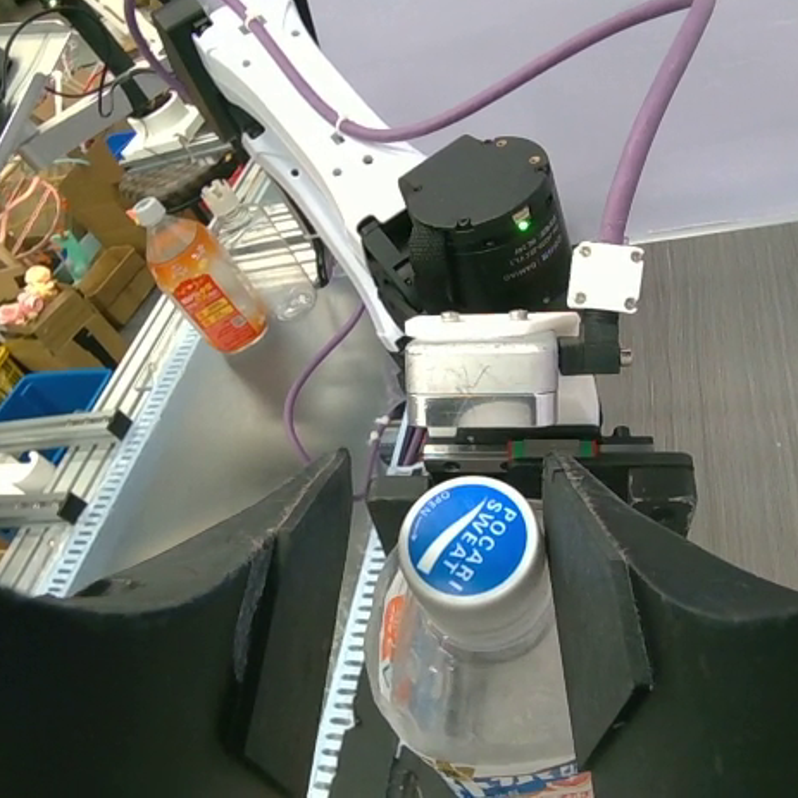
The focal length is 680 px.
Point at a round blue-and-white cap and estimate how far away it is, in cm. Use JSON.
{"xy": [471, 535], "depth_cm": 13.4}
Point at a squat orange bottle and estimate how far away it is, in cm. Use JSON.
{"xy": [195, 271], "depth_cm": 75.2}
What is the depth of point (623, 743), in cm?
7.8
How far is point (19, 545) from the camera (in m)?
0.759
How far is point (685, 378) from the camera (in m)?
0.604
